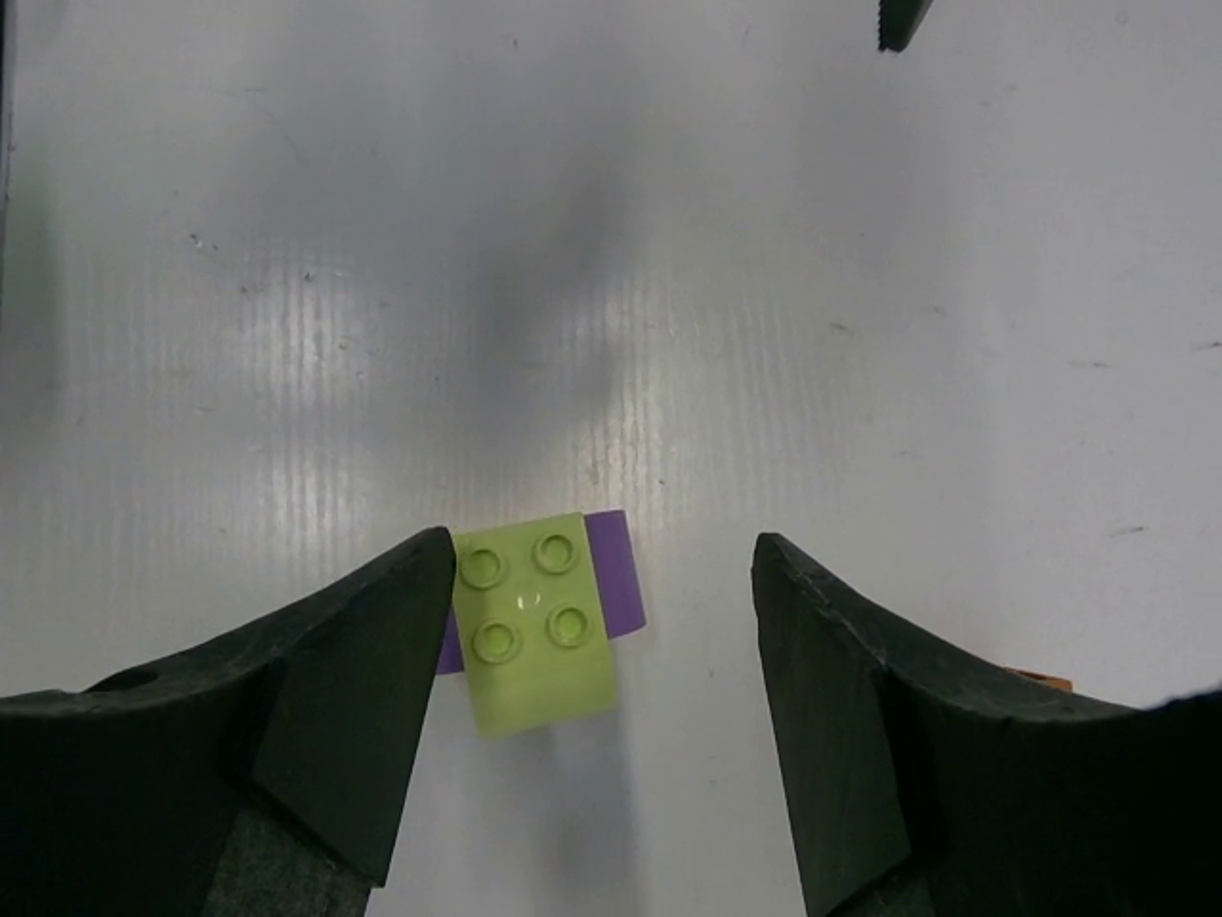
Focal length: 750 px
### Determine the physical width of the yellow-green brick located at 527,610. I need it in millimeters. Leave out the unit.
30

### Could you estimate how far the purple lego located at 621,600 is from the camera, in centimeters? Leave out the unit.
18.9

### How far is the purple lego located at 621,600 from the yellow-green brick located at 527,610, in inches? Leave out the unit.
1.3

